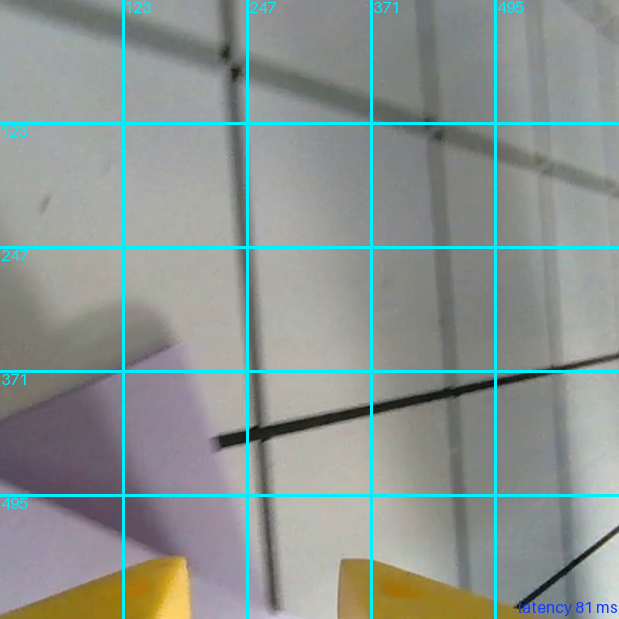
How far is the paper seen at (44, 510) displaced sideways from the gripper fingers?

45 mm to the left

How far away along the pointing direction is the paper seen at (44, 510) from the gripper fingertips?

29 mm

